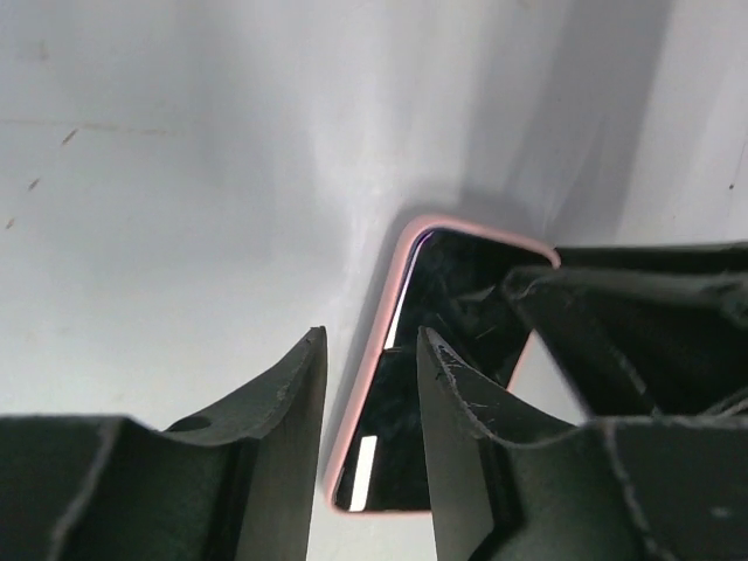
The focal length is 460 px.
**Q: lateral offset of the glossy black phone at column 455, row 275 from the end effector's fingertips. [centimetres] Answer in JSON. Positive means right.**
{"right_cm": 3.4}

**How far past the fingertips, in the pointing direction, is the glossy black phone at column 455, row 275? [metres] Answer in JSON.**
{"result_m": 0.043}

